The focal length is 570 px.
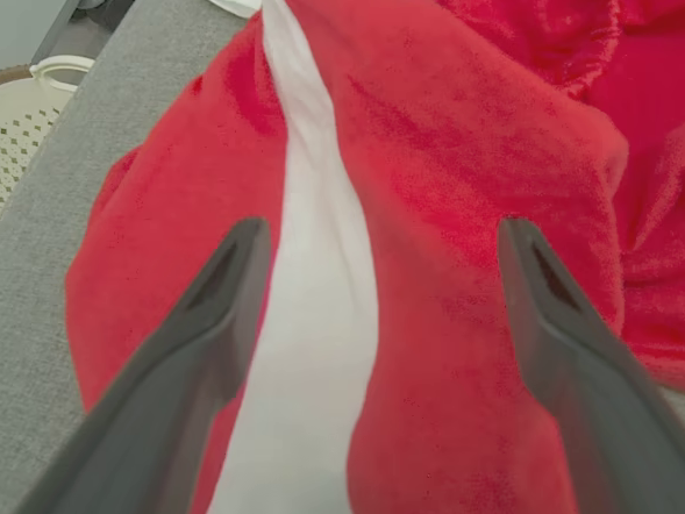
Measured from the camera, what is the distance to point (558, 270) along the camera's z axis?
8.8 cm

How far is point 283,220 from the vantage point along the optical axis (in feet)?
0.497

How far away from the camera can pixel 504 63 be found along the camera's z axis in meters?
0.109

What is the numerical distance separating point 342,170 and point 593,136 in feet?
0.195

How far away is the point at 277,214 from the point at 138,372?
8.4 cm

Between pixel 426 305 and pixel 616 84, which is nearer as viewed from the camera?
pixel 426 305

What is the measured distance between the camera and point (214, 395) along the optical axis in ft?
0.266

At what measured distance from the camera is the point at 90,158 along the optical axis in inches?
8.81

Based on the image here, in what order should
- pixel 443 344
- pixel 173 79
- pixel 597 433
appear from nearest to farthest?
pixel 597 433
pixel 443 344
pixel 173 79

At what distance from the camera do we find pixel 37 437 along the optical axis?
0.589ft

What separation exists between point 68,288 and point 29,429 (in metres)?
0.060

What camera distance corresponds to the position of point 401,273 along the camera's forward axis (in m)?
0.124

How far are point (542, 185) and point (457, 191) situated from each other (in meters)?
0.018

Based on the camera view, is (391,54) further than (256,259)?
Yes

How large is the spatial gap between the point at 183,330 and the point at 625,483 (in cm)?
5.7

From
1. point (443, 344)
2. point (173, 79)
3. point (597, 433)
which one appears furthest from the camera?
point (173, 79)

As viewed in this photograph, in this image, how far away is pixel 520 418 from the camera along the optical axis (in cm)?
10.1

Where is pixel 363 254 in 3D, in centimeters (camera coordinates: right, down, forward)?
(0.5, -0.1, 13.4)

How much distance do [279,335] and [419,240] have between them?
4.1 cm

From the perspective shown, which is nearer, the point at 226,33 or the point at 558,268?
the point at 558,268

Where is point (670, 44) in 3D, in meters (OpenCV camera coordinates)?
(0.092, -0.060, 0.150)

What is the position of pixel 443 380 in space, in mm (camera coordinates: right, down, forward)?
(19, 23, 108)

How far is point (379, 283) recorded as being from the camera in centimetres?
12.8
